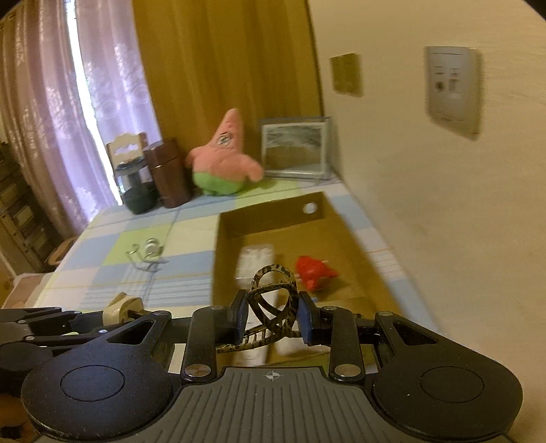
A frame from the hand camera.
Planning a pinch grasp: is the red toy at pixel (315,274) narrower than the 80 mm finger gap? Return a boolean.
true
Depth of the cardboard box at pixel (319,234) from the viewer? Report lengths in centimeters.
approximately 49.2 cm
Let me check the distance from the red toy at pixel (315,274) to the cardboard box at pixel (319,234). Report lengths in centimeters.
approximately 15.0 cm
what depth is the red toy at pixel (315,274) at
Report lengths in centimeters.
approximately 35.7 cm
